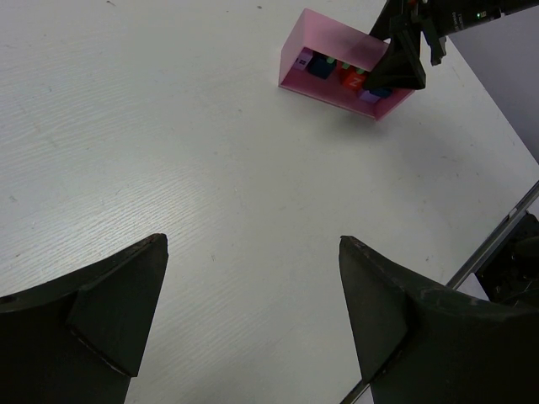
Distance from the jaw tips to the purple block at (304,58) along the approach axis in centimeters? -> Close to 34.7 cm.
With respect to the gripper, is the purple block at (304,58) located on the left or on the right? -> I'd say right.
